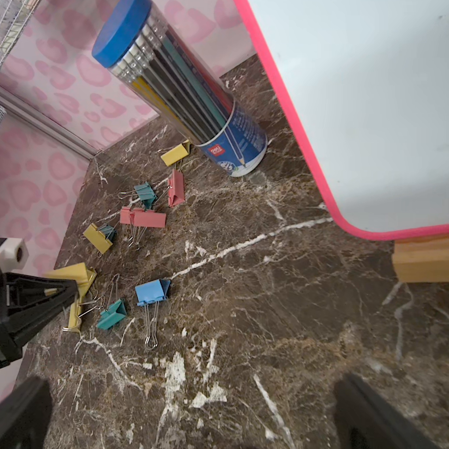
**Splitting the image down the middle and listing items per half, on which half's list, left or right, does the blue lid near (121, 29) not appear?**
Right.

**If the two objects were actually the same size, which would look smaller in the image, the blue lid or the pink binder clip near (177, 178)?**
The pink binder clip.

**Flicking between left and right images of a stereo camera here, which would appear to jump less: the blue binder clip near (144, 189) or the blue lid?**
The blue binder clip.

